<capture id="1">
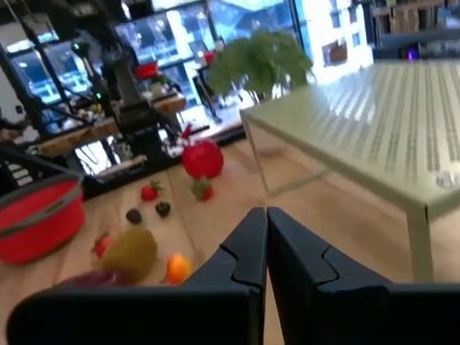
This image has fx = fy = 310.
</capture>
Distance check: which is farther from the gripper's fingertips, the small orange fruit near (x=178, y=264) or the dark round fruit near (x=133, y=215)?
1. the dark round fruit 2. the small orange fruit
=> 1.
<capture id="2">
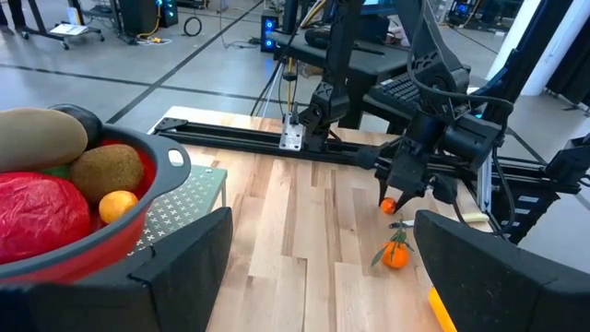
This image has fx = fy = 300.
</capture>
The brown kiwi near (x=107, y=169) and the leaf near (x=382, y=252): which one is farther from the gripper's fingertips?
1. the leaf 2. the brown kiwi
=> 1.
